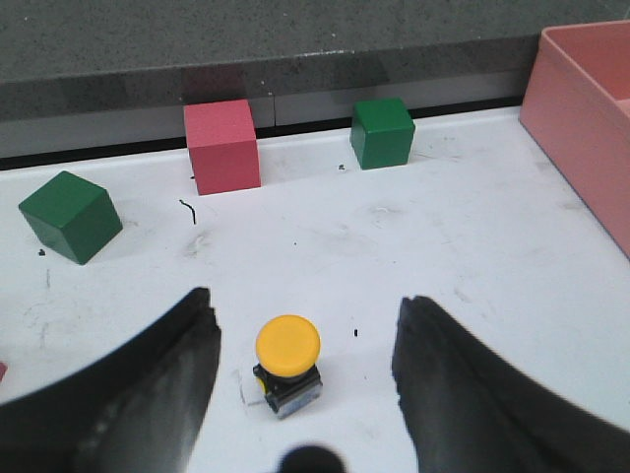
[request] Tell me if the point at 363,70 is farther away than the point at 414,337.
[reply] Yes.
[request] distance from camera to the point at 169,65? Measure in centimeters. Just the number.
[reply] 42.7
[request] So how far away from us is the point at 212,177 in this picture? Measure in centimeters. Just the number.
[reply] 44.1
